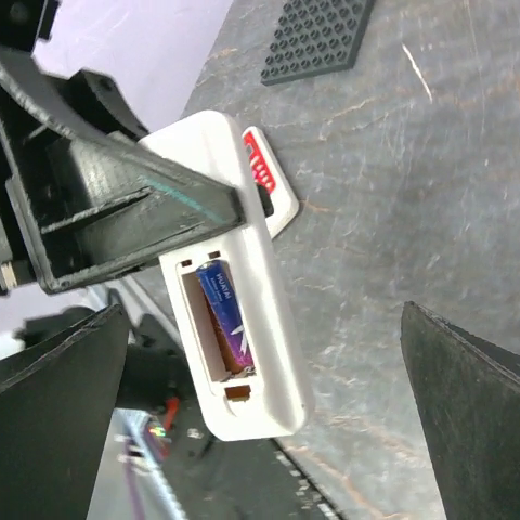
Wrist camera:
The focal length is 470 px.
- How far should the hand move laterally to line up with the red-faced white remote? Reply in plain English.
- In the left-right direction, the red-faced white remote is displaced from the claw by 0.6 centimetres right.
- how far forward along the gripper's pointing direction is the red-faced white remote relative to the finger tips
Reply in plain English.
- Moving straight along its axis, the tool tip reaches the level of the red-faced white remote after 26.7 centimetres.
